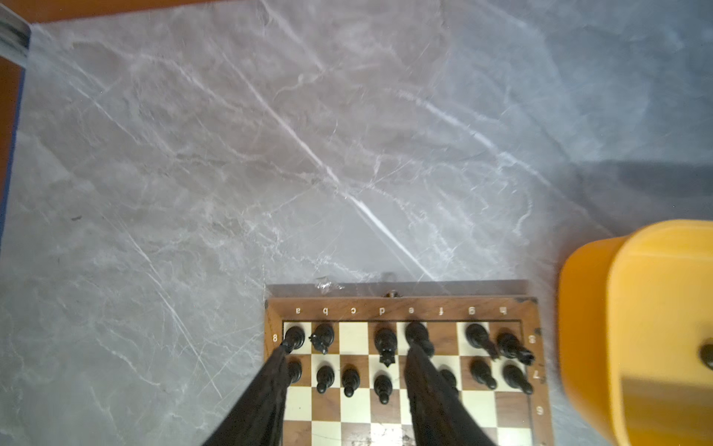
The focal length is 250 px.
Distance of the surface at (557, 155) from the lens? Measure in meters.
About 0.239 m.
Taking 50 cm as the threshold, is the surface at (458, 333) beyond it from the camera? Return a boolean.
False
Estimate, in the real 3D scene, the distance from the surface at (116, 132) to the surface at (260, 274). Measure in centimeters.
About 23.4 cm.
